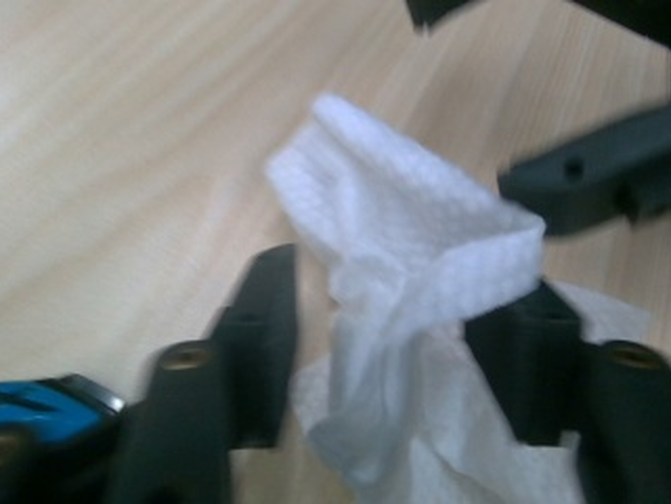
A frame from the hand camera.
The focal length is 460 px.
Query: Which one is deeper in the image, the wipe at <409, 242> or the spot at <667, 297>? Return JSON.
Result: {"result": "spot at <667, 297>"}
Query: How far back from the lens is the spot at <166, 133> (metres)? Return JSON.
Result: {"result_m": 0.149}
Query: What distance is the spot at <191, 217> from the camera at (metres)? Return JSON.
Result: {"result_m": 0.137}
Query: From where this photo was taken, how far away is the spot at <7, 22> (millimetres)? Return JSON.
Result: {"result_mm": 158}
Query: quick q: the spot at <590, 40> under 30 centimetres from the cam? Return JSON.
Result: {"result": true}
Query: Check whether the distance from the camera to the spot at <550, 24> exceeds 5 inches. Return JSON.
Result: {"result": true}
